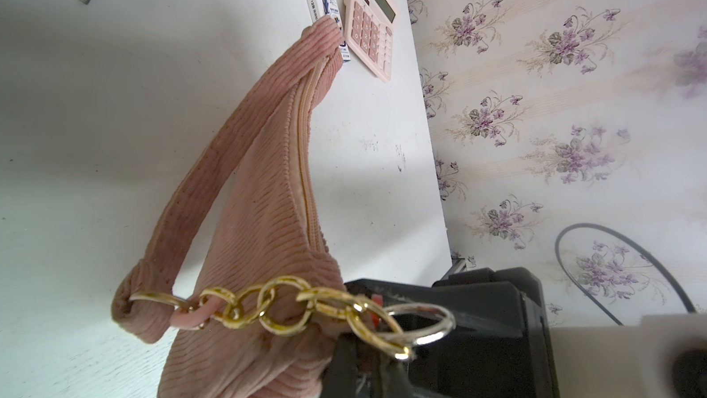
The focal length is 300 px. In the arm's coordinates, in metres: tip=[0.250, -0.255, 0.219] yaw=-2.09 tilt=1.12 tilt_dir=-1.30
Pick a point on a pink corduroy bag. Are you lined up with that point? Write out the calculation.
Pink corduroy bag: pixel (234, 375)
Where the gripper would land if lowered straight down: (367, 340)
Offset right in the image ≈ -0.015 m
Offset up in the image ≈ -0.014 m
Image right, in the arm's axes = (cos(yaw), sin(yaw)) = (cos(-2.09), sin(-2.09)) = (-0.496, -0.868)
Image up, in the arm's axes = (-sin(yaw), cos(yaw)) = (0.868, -0.496)
Move = offset right × image right + offset up × image up = -0.015 × (-0.496, -0.868) + (-0.014) × (0.868, -0.496) = (-0.005, 0.020) m
Target = tip + move = (0.250, -0.255) + (-0.005, 0.020) = (0.245, -0.235) m
Length of the move = √((-0.005)² + 0.020²) = 0.021 m
Lined up (within 0.02 m)? 0.021 ≥ 0.02, so no
